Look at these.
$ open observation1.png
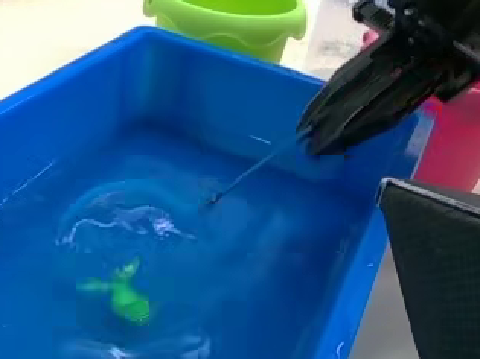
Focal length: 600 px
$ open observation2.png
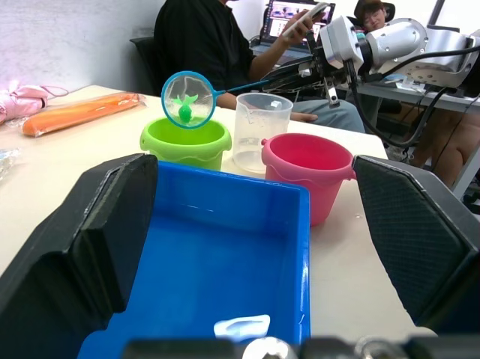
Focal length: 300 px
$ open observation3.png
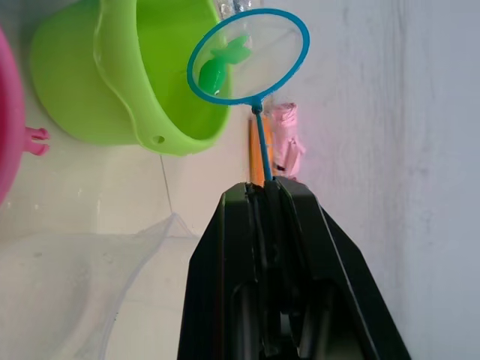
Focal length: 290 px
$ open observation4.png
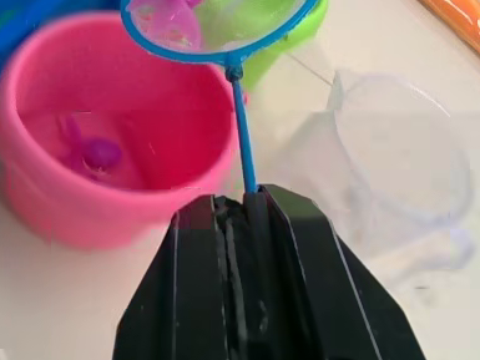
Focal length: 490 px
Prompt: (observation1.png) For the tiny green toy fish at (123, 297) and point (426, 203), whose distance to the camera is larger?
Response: tiny green toy fish at (123, 297)

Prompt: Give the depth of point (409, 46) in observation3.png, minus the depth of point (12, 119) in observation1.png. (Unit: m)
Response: 0.312

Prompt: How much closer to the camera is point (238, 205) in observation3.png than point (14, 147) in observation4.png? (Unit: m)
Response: 0.123

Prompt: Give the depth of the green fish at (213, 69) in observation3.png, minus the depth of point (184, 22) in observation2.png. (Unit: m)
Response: -0.770

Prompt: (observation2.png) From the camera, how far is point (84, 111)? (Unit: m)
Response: 0.619

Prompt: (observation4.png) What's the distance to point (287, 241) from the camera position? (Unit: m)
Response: 0.071

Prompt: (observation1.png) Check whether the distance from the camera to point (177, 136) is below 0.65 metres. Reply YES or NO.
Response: YES

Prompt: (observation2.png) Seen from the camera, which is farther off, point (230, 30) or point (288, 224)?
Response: point (230, 30)

